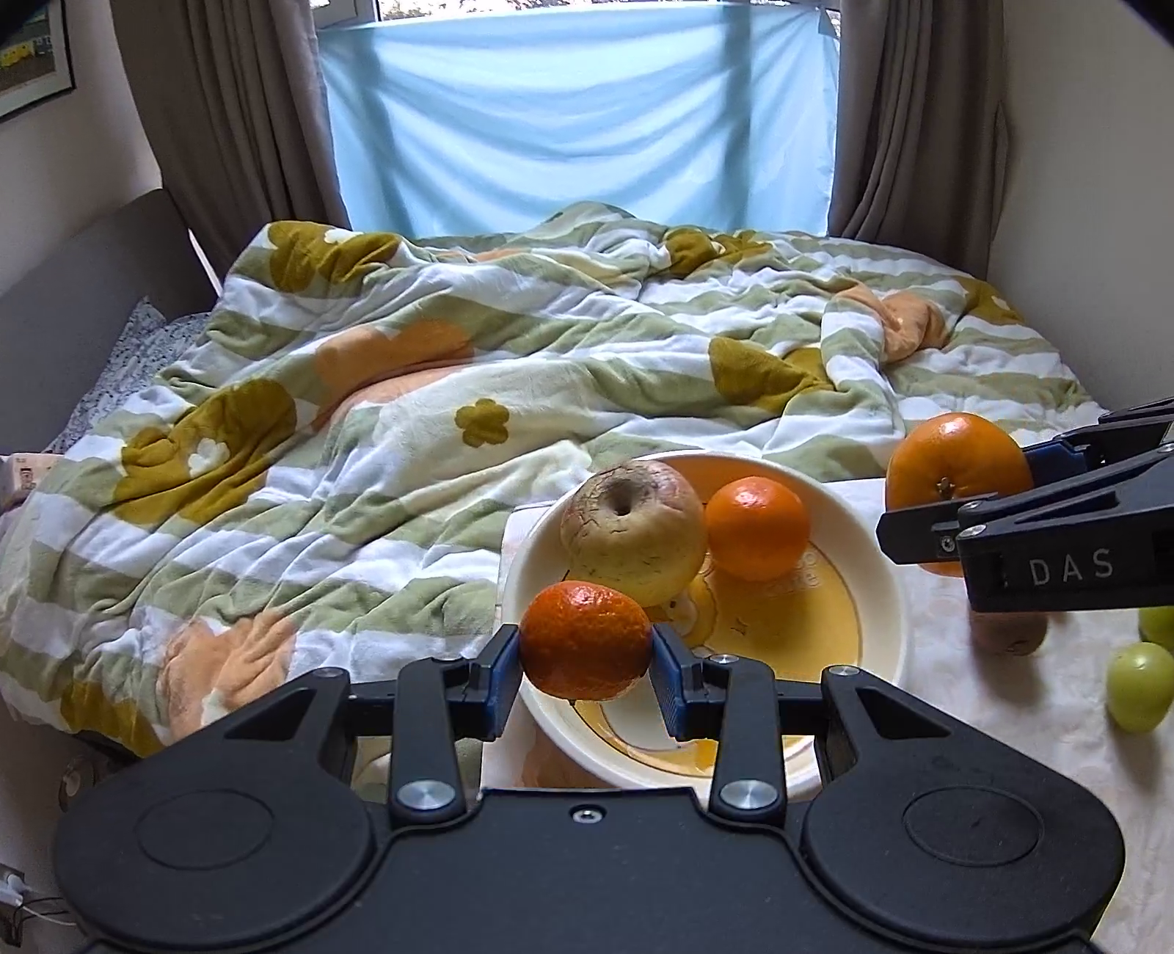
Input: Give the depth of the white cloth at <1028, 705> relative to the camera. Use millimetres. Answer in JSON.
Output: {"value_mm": 212}
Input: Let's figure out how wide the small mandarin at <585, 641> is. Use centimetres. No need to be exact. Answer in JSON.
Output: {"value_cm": 3}
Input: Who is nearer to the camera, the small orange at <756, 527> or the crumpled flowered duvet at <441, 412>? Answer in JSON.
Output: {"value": "small orange"}
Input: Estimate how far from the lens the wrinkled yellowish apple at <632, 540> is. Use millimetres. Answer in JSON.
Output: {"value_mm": 234}
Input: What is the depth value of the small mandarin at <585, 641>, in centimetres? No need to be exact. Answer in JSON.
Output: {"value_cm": 12}
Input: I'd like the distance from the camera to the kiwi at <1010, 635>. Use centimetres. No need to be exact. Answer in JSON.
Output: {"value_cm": 21}
